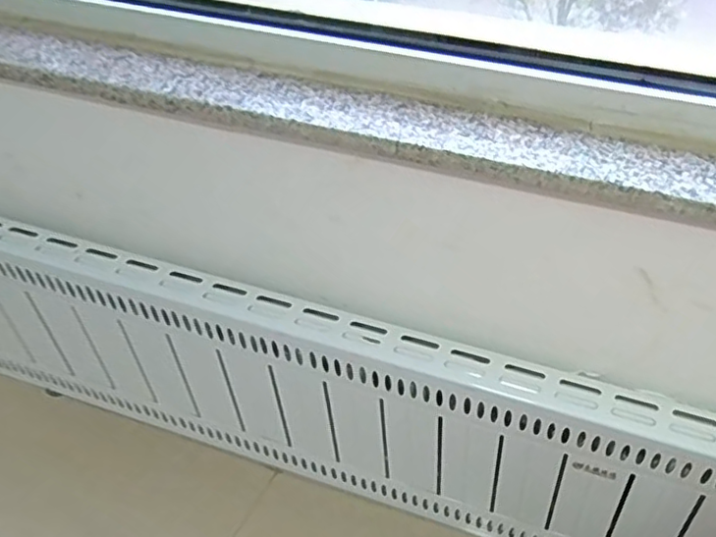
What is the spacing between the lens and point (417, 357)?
75.5cm

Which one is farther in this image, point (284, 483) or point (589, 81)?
point (284, 483)

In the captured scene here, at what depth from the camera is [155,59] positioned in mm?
854

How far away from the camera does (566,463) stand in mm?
719

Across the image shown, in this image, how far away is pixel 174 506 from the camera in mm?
1247

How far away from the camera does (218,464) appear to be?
1.241m

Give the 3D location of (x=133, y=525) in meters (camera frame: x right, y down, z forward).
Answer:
(-0.409, 0.485, 1.238)

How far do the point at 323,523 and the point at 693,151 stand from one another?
35.23 inches

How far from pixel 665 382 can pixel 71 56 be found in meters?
0.820

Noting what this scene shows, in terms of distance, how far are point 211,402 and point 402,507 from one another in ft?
1.112

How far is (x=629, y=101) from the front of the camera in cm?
64.1

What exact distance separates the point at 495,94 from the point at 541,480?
47.1 centimetres

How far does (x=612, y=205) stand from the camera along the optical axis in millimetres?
586

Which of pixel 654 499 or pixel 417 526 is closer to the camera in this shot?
pixel 654 499

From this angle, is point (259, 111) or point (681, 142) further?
point (259, 111)

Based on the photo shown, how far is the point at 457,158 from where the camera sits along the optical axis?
64.4 cm

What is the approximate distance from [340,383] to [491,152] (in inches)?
14.29

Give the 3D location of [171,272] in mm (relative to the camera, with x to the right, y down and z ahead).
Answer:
(-241, 10, 923)

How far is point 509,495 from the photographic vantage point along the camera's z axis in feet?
2.686

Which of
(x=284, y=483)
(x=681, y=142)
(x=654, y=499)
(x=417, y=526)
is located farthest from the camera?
(x=284, y=483)

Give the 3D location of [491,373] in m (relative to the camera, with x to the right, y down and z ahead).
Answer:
(0.159, 0.124, 0.723)

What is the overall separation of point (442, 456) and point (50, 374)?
0.749 meters

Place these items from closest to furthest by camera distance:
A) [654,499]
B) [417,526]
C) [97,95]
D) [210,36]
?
1. [654,499]
2. [97,95]
3. [210,36]
4. [417,526]
